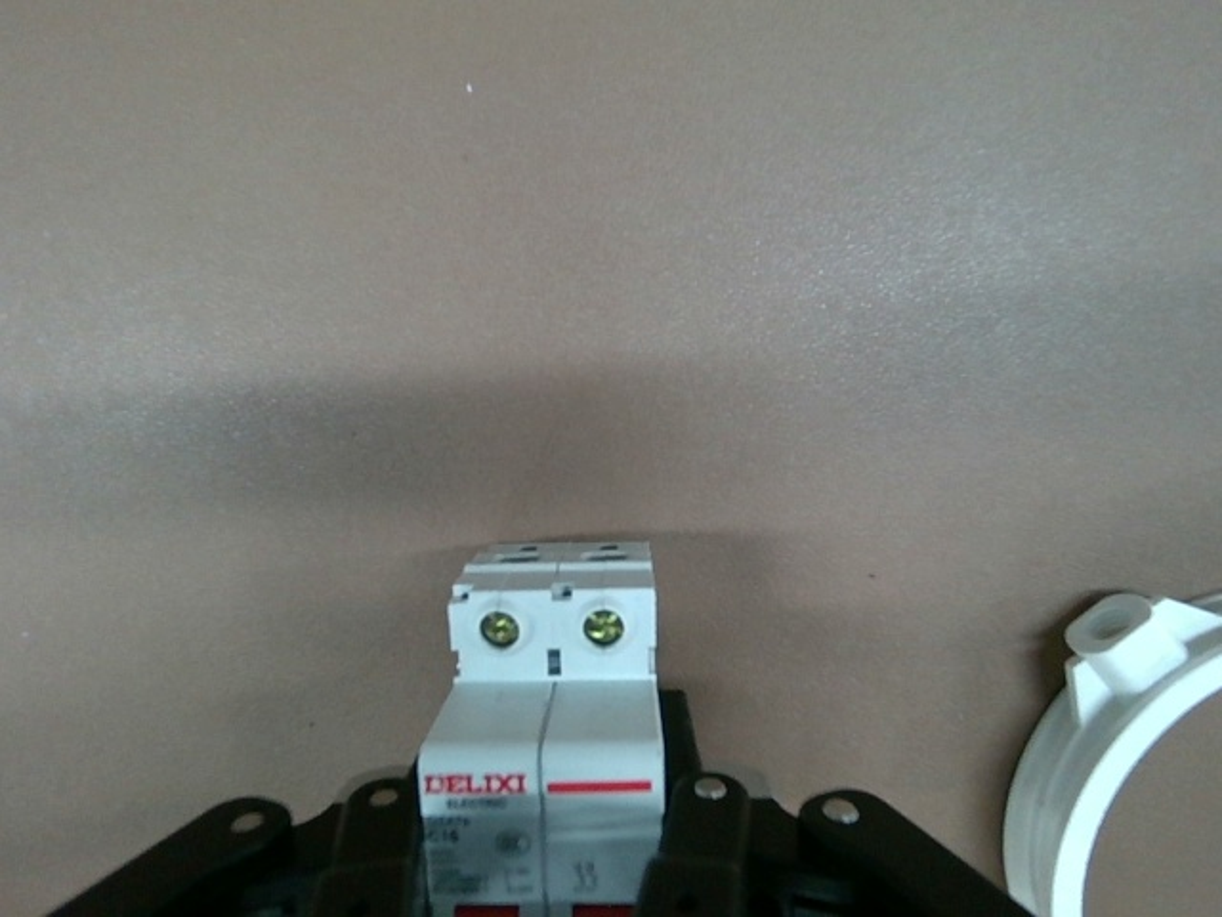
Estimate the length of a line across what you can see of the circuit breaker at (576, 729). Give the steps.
Real size: about 3.5 cm
Edge pixels: (430, 729), (659, 729)
Size in the image = 659 - 430 = 229 px
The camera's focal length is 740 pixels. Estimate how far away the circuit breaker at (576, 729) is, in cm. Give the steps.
Depth = focal length * real size / size in the image = 740 * 3.5 / 229 = 11.3 cm
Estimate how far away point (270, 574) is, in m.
0.17
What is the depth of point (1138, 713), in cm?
14.6
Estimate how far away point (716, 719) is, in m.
0.17
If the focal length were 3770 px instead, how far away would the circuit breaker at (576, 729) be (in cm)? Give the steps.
Depth = focal length * real size / size in the image = 3770 * 3.5 / 229 = 57.6 cm
